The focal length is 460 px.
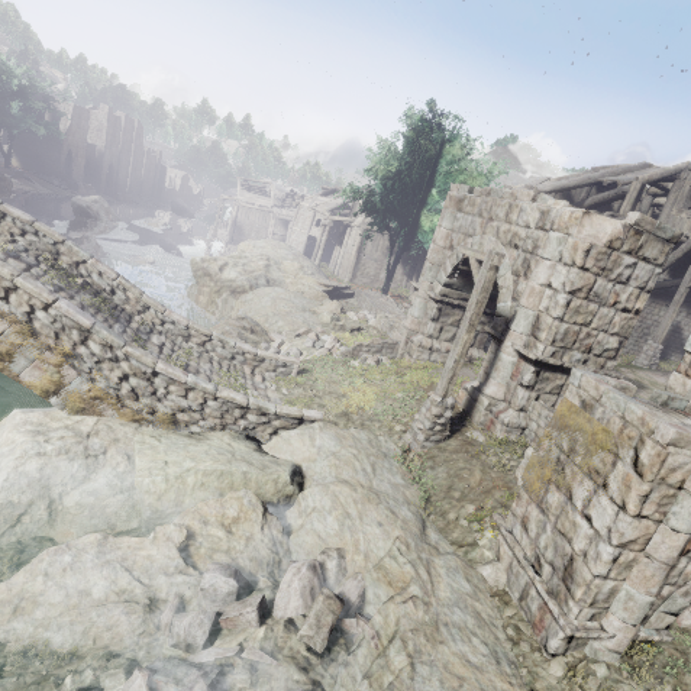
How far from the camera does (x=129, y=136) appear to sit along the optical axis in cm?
8323

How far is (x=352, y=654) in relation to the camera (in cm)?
613

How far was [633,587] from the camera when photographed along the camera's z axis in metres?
5.74

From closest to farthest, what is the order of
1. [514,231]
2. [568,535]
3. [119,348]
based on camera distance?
[568,535] < [119,348] < [514,231]

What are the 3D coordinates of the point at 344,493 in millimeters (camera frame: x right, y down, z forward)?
(-4, 2939, 9038)

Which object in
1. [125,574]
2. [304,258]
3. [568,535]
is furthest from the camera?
[304,258]

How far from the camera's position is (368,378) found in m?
15.0

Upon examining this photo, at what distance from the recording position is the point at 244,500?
845 centimetres

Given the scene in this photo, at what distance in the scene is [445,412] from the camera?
11.0 meters

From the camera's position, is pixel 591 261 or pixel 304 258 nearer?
pixel 591 261

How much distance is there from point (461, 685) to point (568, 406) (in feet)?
13.8

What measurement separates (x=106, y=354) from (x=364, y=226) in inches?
1275

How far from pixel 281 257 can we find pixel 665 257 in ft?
98.3

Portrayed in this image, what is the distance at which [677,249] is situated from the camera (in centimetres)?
1987

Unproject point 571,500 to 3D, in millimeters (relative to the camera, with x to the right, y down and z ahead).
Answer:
(3331, 2285, 6461)

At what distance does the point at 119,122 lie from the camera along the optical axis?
7916 cm

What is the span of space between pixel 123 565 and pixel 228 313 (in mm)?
19809

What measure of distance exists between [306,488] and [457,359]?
4482mm

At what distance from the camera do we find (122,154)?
8170cm

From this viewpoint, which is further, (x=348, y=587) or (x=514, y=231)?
(x=514, y=231)

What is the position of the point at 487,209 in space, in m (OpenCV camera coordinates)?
(4.42, -4.16, 14.24)

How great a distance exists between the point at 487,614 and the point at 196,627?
4286 mm

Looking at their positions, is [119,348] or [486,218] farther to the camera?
[486,218]
